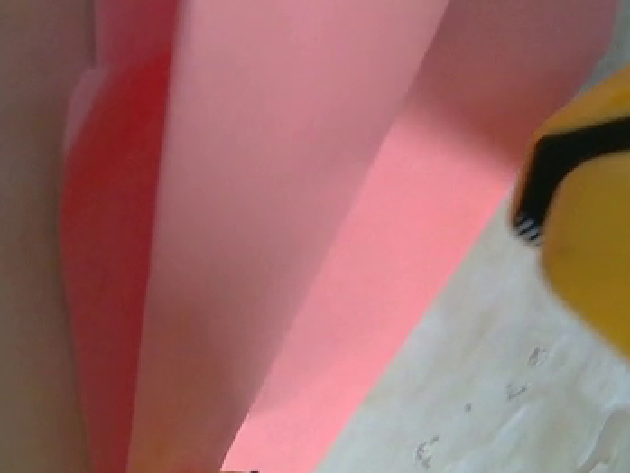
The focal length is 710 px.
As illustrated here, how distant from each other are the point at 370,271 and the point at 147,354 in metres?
0.044

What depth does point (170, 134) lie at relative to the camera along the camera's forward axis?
81 mm

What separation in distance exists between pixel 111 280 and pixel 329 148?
3.7cm

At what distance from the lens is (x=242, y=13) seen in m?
0.084

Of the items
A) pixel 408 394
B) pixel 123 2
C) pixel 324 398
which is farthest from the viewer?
pixel 408 394

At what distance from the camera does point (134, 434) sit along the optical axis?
89 millimetres

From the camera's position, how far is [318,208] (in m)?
0.103

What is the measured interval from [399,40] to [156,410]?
2.49 inches

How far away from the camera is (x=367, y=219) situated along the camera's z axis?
0.112m

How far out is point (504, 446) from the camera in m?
0.188

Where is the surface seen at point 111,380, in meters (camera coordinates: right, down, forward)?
(-0.025, 0.017, 0.084)

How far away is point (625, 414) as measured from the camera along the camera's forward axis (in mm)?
265

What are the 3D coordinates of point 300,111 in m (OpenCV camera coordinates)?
(-0.002, -0.017, 0.095)

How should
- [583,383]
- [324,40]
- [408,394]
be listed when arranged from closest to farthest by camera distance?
[324,40] < [408,394] < [583,383]

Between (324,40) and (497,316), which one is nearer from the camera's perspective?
(324,40)

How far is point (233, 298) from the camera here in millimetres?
95

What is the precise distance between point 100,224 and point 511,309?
0.365ft

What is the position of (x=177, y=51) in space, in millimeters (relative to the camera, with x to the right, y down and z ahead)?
(-15, -20, 78)

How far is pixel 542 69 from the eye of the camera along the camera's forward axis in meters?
0.139

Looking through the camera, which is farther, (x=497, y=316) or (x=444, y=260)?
(x=497, y=316)

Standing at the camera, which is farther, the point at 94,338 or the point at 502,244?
the point at 502,244

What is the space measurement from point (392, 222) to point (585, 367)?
126 millimetres
